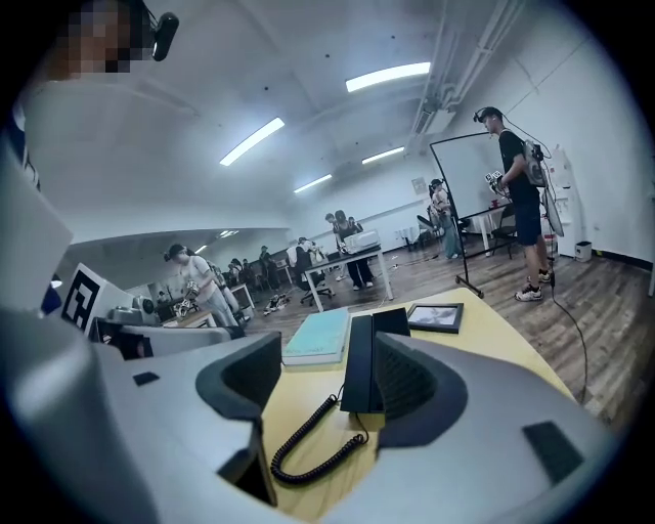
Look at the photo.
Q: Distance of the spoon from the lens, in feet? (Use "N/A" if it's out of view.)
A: N/A
